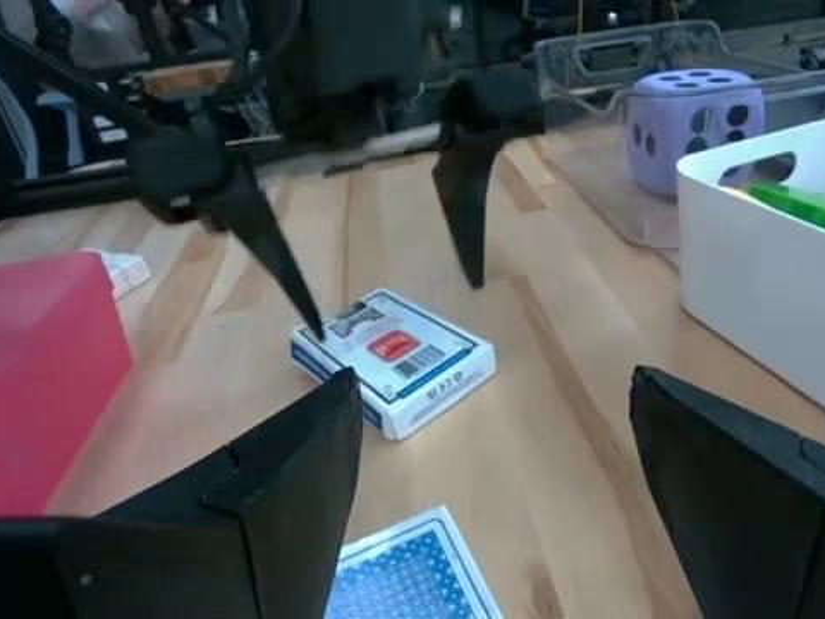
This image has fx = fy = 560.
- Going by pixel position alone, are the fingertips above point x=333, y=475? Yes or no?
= Yes.
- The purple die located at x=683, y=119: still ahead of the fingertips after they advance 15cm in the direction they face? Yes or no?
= Yes.
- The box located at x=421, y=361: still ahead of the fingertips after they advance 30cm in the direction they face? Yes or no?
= No.
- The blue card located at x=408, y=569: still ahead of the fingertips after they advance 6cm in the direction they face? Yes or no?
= No.
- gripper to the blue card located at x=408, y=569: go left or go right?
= left
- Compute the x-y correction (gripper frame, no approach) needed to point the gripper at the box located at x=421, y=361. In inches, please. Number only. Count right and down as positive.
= (-1.1, 2.5)
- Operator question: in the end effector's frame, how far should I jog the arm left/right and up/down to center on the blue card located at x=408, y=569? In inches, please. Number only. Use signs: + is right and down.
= (-1.0, 3.5)
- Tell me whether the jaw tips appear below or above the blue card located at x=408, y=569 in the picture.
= Above.
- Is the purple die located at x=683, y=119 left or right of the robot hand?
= right
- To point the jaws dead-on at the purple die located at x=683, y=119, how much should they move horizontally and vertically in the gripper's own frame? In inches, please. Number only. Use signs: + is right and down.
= (5.9, -1.7)
